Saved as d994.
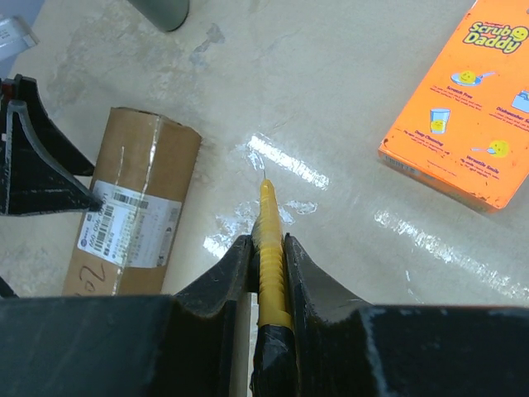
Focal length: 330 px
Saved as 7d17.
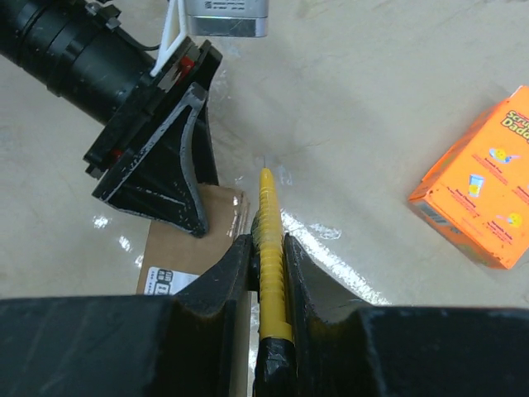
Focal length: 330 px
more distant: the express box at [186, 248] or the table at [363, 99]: The table
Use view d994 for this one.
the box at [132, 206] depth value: 324 mm
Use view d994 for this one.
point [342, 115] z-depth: 333 mm
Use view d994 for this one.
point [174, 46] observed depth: 423 mm
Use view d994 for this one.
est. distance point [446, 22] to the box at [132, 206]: 355 mm
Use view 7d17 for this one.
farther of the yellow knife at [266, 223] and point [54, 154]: Point [54, 154]
